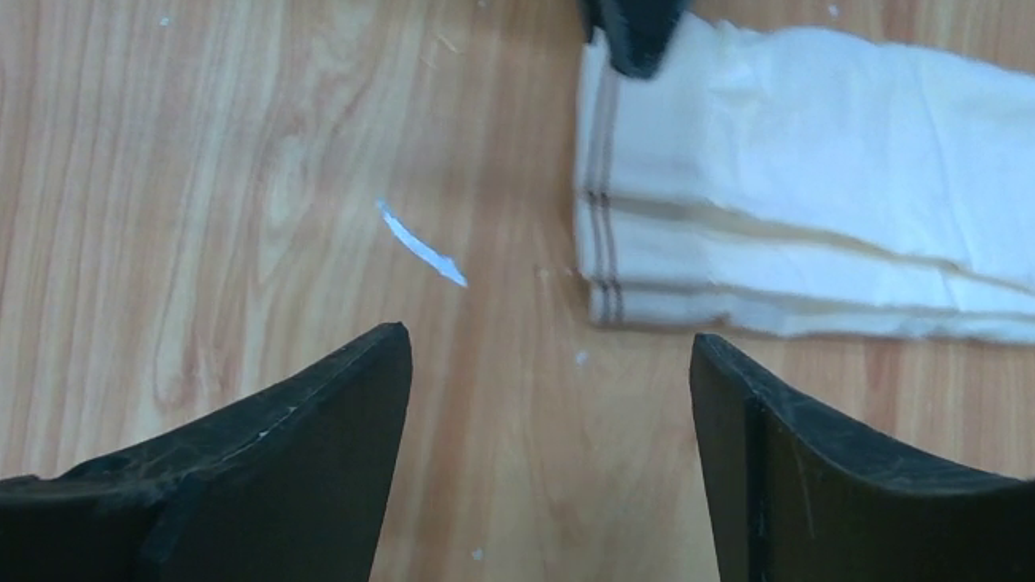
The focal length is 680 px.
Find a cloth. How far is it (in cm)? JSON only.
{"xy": [837, 183], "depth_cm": 20.6}
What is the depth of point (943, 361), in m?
0.235
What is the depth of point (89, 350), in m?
0.164
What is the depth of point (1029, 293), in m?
0.229
